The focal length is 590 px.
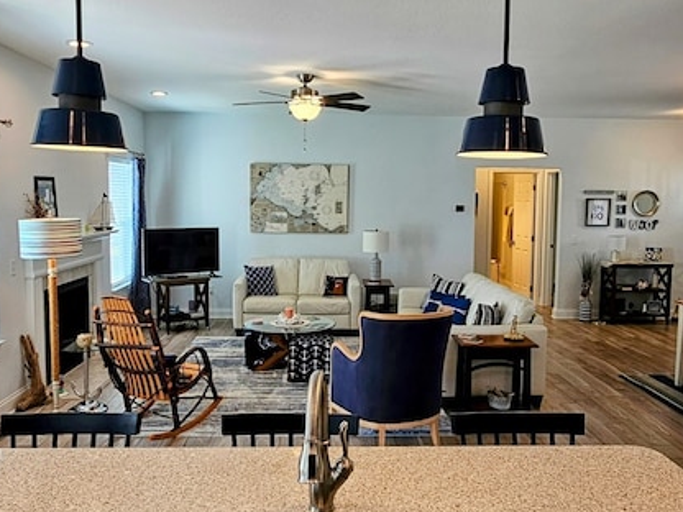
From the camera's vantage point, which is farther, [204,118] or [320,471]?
[204,118]

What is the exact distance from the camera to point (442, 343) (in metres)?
3.62

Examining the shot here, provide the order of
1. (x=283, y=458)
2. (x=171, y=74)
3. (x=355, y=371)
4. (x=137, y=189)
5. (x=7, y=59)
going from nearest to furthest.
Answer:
(x=283, y=458), (x=355, y=371), (x=7, y=59), (x=171, y=74), (x=137, y=189)

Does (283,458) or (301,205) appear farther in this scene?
(301,205)

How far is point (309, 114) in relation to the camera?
5.07 meters

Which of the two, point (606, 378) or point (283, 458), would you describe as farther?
point (606, 378)

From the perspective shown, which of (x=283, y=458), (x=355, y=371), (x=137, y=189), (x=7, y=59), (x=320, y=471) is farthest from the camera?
(x=137, y=189)

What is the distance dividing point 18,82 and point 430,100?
13.1 ft

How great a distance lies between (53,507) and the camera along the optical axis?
1.44m

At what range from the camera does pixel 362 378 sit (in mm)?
3623

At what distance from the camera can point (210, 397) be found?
4858 millimetres

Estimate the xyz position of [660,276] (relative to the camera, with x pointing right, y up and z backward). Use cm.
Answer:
(422, -27, -785)

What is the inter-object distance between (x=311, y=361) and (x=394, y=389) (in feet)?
5.87

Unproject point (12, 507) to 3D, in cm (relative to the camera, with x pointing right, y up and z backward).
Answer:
(-79, -60, -144)

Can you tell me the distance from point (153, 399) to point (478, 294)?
3114mm

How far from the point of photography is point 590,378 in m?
5.48

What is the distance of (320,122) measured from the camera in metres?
7.69

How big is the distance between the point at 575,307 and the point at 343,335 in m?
3.35

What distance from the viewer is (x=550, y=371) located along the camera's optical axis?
225 inches

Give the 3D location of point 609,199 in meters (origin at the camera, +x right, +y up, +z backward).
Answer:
(3.58, 0.76, -7.89)

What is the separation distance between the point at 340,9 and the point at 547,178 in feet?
19.6

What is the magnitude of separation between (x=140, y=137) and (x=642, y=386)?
20.8 ft

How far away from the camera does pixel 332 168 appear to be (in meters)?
7.74
